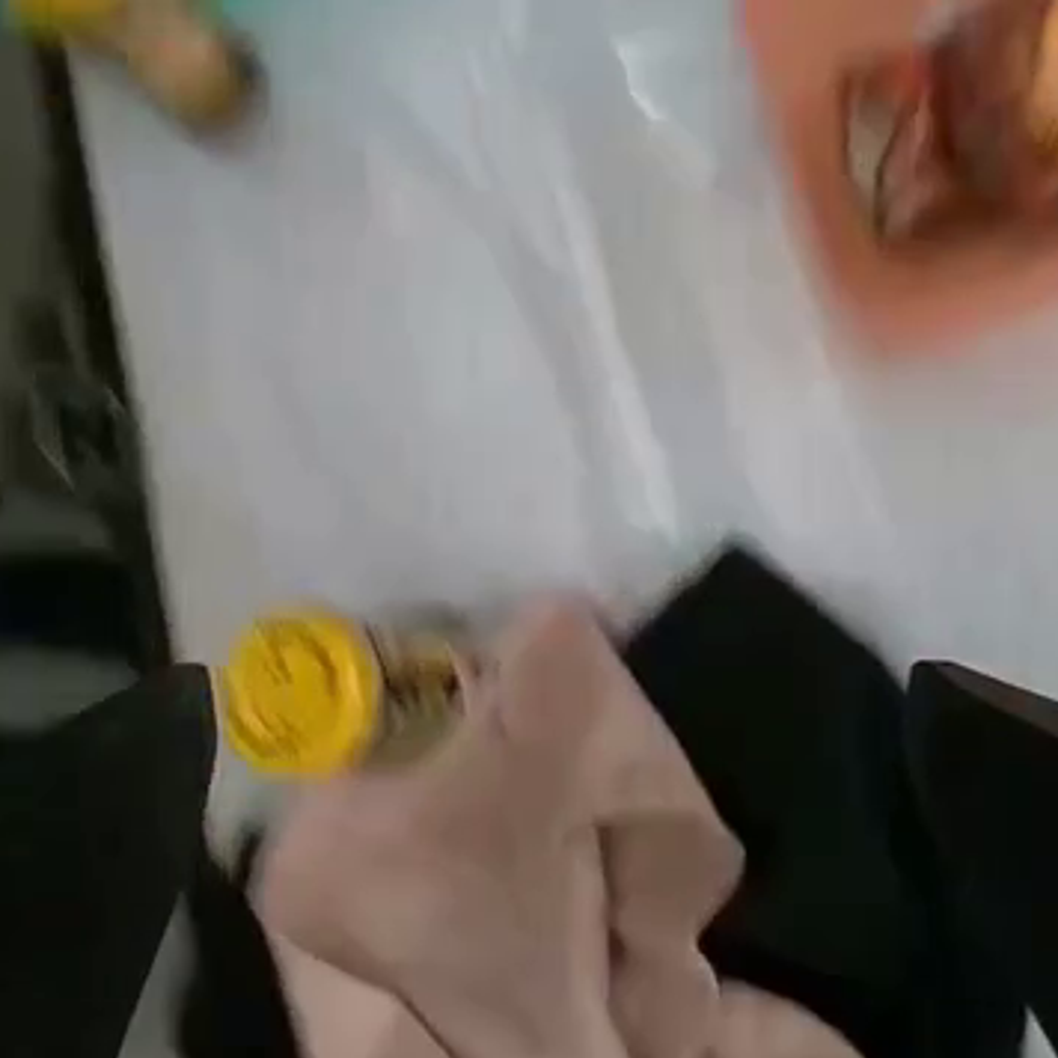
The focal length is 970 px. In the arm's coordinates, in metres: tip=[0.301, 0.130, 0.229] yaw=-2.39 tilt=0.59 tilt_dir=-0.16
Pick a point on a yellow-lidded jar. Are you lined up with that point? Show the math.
Yellow-lidded jar: at (337, 685)
Going straight down, the gripper lands at: (763, 659)
Error right in the image ~ -0.108 m
Error up in the image ~ -0.007 m
Image right, in the arm's axes = (cos(yaw), sin(yaw)) = (cos(-2.39), sin(-2.39)) = (-0.731, -0.683)
Image up, in the arm's axes = (-sin(yaw), cos(yaw)) = (0.683, -0.731)
Move = error right * image right + error up * image up = -0.108 * (-0.731, -0.683) + (-0.007) * (0.683, -0.731) = (0.074, 0.079) m
Goal = tip + move = (0.301, 0.130) + (0.074, 0.079) = (0.375, 0.209) m
Length of the move = sqrt(0.074**2 + 0.079**2) = 0.108 m
Lined up (within 0.02 m)? 0.108 >= 0.02, so no
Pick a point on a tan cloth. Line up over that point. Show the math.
Tan cloth: at (497, 887)
Going straight down, the gripper lands at: (763, 659)
Error right in the image ~ -0.086 m
Error up in the image ~ -0.076 m
Image right, in the arm's axes = (cos(yaw), sin(yaw)) = (cos(-2.39), sin(-2.39)) = (-0.731, -0.683)
Image up, in the arm's axes = (-sin(yaw), cos(yaw)) = (0.683, -0.731)
Move = error right * image right + error up * image up = -0.086 * (-0.731, -0.683) + (-0.076) * (0.683, -0.731) = (0.011, 0.114) m
Goal = tip + move = (0.301, 0.130) + (0.011, 0.114) = (0.312, 0.244) m
Length of the move = sqrt(0.011**2 + 0.114**2) = 0.115 m
Lined up to begin with (within 0.02 m)? 0.115 >= 0.02, so no
